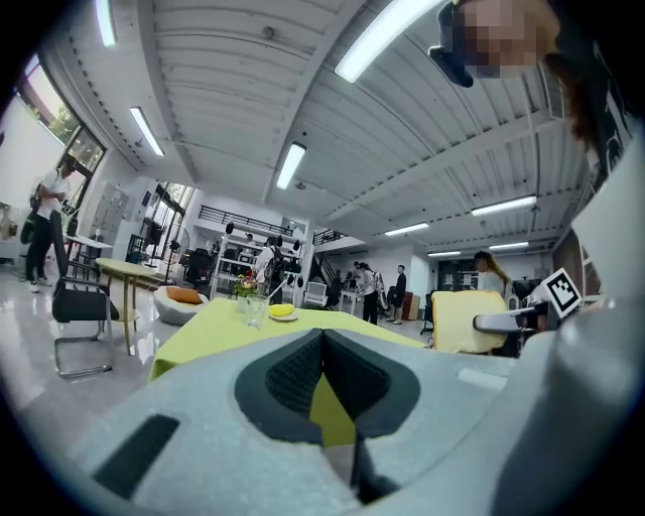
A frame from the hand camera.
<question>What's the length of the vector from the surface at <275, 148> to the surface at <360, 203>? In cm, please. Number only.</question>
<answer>204.9</answer>
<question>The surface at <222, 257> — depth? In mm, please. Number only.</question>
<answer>2971</answer>
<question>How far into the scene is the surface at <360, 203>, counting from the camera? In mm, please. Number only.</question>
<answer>3230</answer>
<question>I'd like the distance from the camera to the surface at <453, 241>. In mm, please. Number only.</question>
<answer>4344</answer>
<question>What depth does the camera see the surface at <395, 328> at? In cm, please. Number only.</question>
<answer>367.8</answer>
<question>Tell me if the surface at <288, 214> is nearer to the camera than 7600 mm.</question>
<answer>yes</answer>
